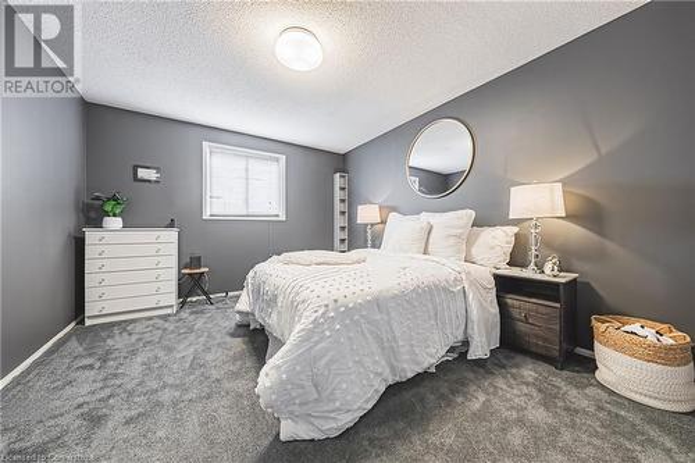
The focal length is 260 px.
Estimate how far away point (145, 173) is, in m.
3.294
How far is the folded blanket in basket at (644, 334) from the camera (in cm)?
150.9
